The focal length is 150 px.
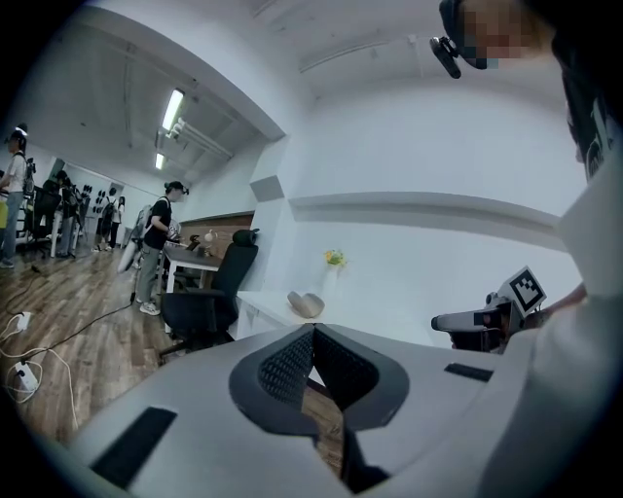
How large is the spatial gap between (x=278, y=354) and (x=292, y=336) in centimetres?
1.9

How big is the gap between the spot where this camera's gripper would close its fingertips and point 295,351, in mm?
40

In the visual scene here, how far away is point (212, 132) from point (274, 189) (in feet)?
8.73

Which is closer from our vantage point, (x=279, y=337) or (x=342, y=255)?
(x=279, y=337)

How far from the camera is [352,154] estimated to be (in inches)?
39.82

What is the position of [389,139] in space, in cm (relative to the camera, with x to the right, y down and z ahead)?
(59.0, -81.6, 87.2)

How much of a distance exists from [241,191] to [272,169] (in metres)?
0.95

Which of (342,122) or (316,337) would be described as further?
(342,122)

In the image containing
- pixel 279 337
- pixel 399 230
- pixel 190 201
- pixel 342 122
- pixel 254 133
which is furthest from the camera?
pixel 190 201

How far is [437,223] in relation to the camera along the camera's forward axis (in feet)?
2.48

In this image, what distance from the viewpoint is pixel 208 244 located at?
7.246 feet

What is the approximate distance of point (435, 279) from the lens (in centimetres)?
70.4

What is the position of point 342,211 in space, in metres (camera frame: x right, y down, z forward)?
(0.248, -0.294, 1.134)

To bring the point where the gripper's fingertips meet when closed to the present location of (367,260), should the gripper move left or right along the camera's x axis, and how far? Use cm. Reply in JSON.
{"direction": "right", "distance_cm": 37.3}

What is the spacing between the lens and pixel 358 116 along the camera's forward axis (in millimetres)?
1078

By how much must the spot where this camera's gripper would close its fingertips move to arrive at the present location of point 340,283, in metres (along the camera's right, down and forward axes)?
(0.200, 0.196, 0.903)

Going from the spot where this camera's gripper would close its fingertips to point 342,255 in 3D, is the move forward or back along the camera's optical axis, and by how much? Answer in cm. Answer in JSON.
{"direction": "forward", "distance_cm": 82.7}

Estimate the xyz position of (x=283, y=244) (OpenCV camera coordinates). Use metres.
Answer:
(-0.240, -0.034, 1.285)

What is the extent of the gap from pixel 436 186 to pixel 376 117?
872mm

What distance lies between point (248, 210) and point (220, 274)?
2.752ft

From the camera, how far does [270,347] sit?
0.217 feet

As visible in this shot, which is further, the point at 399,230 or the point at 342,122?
the point at 342,122

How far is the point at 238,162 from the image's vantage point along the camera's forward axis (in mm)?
2300

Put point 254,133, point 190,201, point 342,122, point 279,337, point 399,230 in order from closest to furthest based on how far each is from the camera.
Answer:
point 279,337, point 399,230, point 342,122, point 254,133, point 190,201

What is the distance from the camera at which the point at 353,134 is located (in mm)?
1052

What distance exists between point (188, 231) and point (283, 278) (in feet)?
12.69

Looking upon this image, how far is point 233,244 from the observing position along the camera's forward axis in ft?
4.42
